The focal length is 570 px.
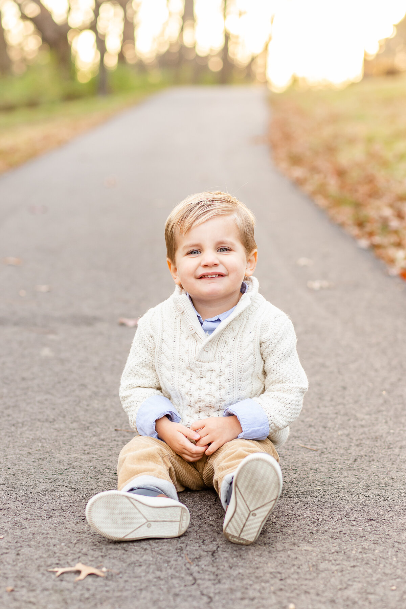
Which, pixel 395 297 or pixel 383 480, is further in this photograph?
pixel 395 297

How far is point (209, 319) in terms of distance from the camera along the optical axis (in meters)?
2.29

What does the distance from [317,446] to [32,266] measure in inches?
151

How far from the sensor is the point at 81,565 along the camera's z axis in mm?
1796

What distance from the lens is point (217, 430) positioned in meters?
2.13

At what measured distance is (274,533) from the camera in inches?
79.7

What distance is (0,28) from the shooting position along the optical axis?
2844cm

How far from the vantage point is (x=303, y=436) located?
9.21 ft

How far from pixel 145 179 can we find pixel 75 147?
4.45m

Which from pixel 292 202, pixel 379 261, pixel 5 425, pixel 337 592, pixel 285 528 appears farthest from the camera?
pixel 292 202

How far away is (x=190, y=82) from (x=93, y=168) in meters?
39.9

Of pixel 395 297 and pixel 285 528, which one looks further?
pixel 395 297

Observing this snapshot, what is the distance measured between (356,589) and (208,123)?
17167 mm

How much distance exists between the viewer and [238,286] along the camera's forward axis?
2236 millimetres

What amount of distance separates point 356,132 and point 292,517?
11.1m

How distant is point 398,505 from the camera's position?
2217mm

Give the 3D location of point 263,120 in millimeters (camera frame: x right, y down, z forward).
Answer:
(1868, -5678, 17734)

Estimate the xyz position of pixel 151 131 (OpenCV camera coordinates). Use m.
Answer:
(-1.48, -4.95, 16.36)

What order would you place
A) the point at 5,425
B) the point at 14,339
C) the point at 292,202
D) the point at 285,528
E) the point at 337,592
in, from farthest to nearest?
the point at 292,202
the point at 14,339
the point at 5,425
the point at 285,528
the point at 337,592

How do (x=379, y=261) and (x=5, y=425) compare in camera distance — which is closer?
(x=5, y=425)

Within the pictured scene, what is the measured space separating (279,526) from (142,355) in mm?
829

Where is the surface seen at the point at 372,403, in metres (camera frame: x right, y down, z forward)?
(0.93, 0.55, 3.15)

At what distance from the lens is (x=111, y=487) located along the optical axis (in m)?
2.31
